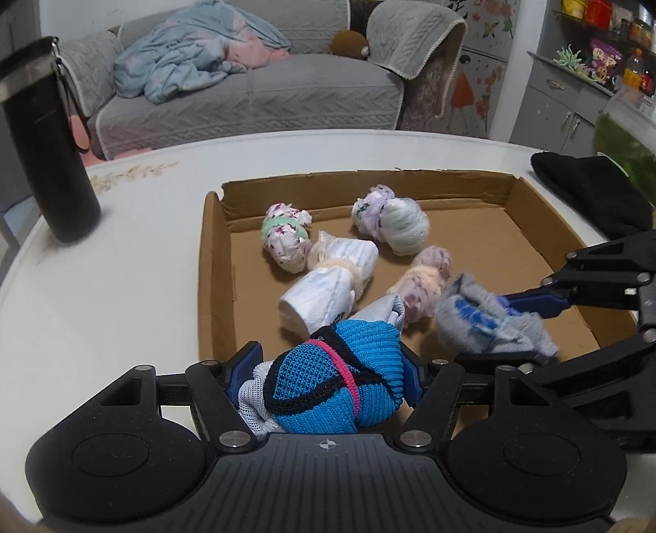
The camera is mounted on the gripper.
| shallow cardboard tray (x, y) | (215,263) |
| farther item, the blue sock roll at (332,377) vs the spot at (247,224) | The spot at (247,224) |
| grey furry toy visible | NO |
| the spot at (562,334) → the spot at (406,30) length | 46.3 inches |
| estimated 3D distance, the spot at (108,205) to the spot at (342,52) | 55.3 inches |
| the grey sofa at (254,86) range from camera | 35.7 inches |
